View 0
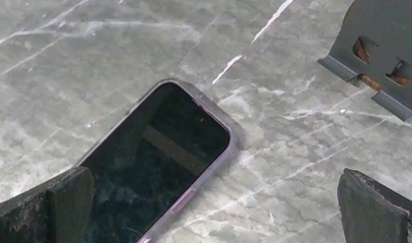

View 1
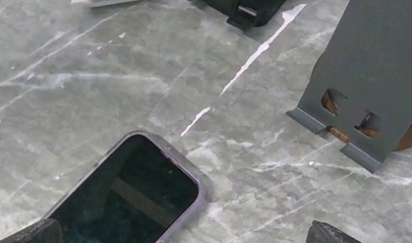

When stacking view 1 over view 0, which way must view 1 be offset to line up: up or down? up
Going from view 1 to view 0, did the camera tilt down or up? down
